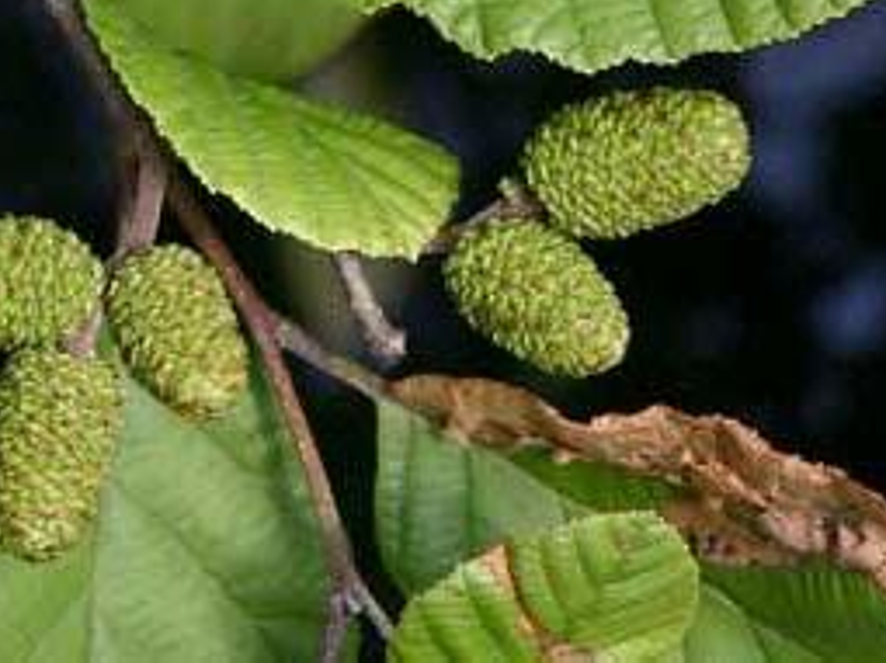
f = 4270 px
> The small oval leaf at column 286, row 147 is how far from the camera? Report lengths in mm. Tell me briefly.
It's roughly 359 mm from the lens.
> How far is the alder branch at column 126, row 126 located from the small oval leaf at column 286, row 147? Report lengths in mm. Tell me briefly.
The distance is about 19 mm.
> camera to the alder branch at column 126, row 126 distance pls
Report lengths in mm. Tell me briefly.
Around 373 mm.
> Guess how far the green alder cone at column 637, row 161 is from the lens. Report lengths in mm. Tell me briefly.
The green alder cone at column 637, row 161 sits about 366 mm away.
